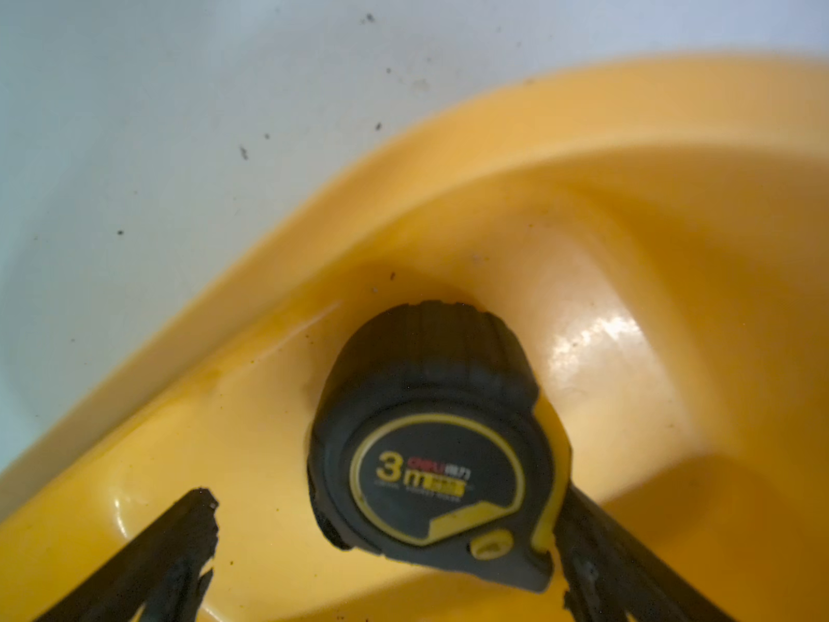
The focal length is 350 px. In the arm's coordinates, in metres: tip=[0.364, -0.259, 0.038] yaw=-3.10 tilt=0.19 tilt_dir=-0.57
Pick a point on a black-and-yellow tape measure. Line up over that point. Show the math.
Black-and-yellow tape measure: pixel (431, 446)
Spot straight below the gripper: (384, 504)
Error right in the picture ≈ 0.012 m
Error up in the picture ≈ 0.026 m
Picture right, in the arm's axes = (cos(yaw), sin(yaw)) = (cos(-3.10), sin(-3.10)) = (-0.999, -0.042)
Picture up, in the arm's axes = (-sin(yaw), cos(yaw)) = (0.042, -0.999)
Move = error right × picture right + error up × picture up = 0.012 × (-0.999, -0.042) + 0.026 × (0.042, -0.999) = (-0.011, -0.026) m
Target = tip + move = (0.364, -0.259) + (-0.011, -0.026) = (0.353, -0.285) m
Length of the move = √((-0.011)² + (-0.026)²) = 0.028 m
Lined up already (within 0.02 m)? 0.028 ≥ 0.02, so no
